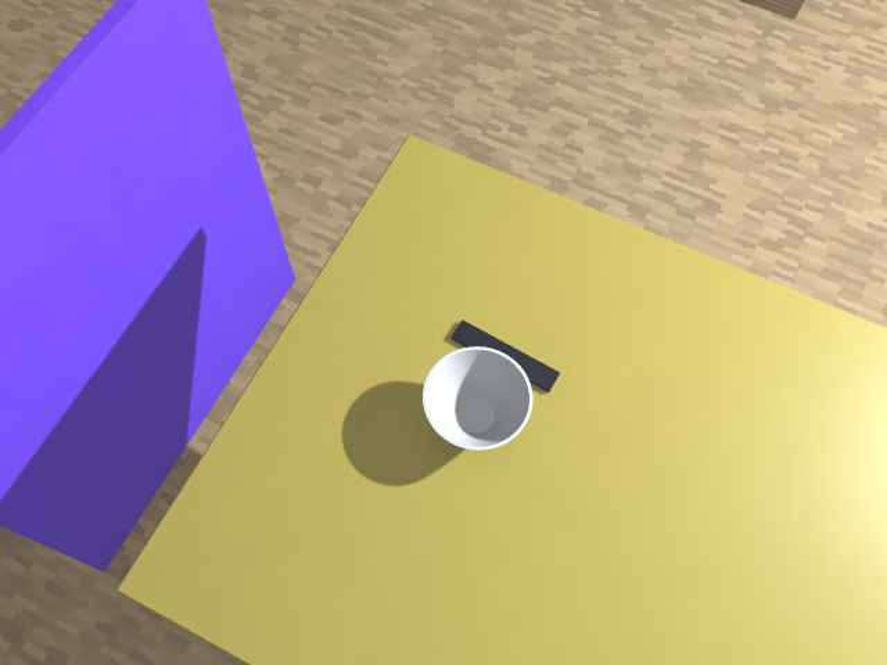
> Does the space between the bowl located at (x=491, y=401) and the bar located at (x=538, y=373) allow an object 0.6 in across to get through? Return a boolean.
True
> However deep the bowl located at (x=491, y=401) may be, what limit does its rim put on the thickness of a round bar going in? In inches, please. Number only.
4.0
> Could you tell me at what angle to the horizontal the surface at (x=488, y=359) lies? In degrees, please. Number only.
62
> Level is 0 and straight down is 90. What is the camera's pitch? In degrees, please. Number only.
65
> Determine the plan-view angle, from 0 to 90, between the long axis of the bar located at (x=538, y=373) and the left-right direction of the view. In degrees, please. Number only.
31
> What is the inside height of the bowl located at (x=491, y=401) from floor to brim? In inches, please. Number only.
2.0
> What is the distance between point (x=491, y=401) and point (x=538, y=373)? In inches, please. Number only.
2.4
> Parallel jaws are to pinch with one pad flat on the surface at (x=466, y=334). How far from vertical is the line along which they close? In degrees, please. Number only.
1
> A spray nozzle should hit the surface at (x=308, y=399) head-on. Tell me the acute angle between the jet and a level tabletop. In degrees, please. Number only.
90
